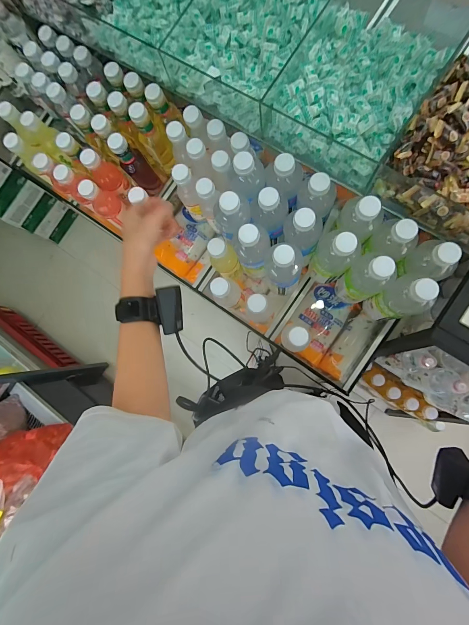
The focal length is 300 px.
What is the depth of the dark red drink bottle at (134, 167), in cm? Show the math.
Opposite edges: (110, 134), (159, 193)
Physical span ≈ 19.8 cm
Span in the image = √((159 - 110)² + (193 - 134)²) = 77 px
Depth = focal length × physical span / span in the image = 300 × 19.8 / 77 = 77.1 cm
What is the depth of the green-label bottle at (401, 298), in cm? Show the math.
Opposite edges: (362, 307), (439, 289)
Physical span ≈ 16.3 cm
Span in the image = √((439 - 362)² + (307 - 289)²) = 79 px
Depth = focal length × physical span / span in the image = 300 × 16.3 / 79 = 61.9 cm
